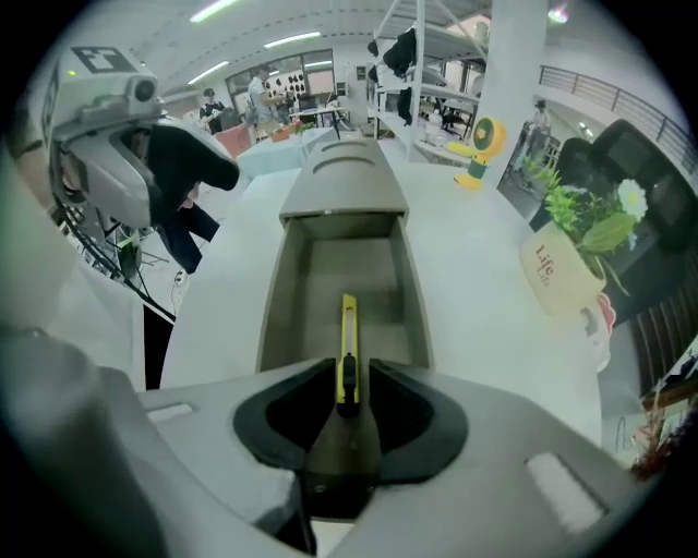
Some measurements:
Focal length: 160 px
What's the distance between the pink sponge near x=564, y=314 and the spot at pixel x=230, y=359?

Can't see any pink sponge

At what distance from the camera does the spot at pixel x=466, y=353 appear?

Approximately 12.5 cm

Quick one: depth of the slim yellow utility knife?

Approximately 12.8 cm

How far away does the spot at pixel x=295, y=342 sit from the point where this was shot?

Approximately 13.4 cm

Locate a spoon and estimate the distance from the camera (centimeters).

No spoon visible

